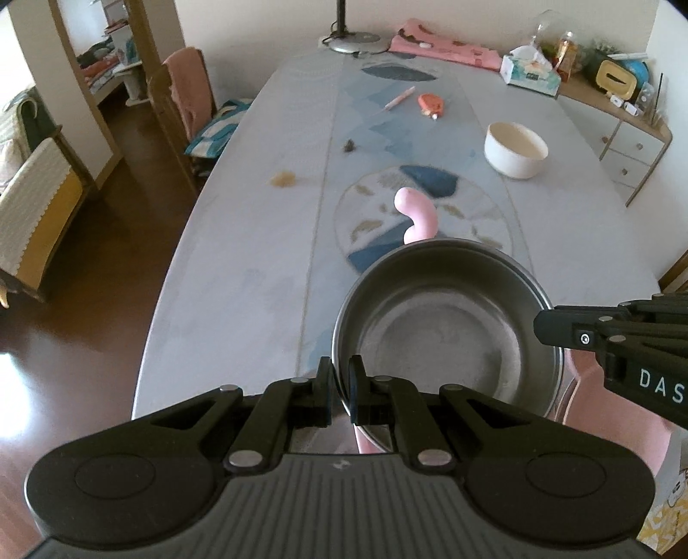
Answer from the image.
> Please tell me whether the steel pan seen at (447, 326) or the tissue box seen at (531, 71) is farther from the camera.
The tissue box.
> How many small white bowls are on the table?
Just one
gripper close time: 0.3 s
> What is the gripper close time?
0.3 s
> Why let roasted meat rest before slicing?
Resting helps the meat hold on to more of its juices when it is cut.
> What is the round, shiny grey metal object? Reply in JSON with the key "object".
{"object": "metal bowl"}
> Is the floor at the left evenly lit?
No, there is a bright patch of glare on the dark floor at the left edge.
> What distance separates the pink pen seen at (399, 99) from the camera?
Roughly 577 millimetres.
> Which is at a greater distance from the camera, the chair seen at (162, 98) or the long table seen at (257, 257)?
The chair.
